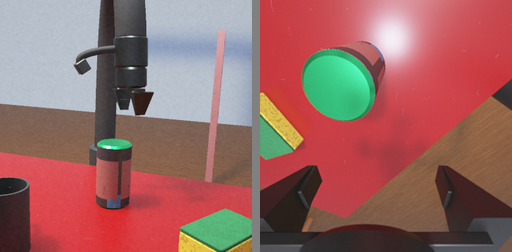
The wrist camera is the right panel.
Is the gap between the fingertips and the can smaller than 200 millimetres? (yes/no)
yes
How close are the fingertips to the sponge, distance-wise in mm? No need to be exact. Say it as you would aloud.
two hundred sixty-four millimetres
